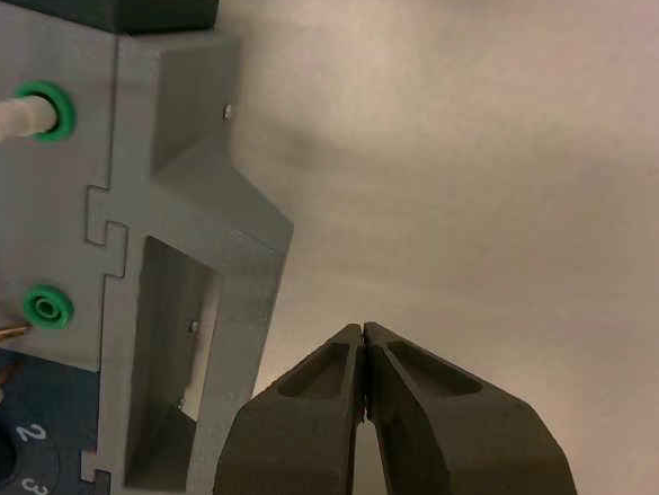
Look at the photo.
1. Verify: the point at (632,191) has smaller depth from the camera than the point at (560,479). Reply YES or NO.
NO
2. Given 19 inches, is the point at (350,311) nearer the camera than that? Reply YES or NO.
YES
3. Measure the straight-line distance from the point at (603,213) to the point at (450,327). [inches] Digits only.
3.3
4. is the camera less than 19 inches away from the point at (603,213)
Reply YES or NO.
YES
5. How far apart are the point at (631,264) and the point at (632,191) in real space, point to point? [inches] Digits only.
1.3
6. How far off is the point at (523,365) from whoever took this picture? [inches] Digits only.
9.2
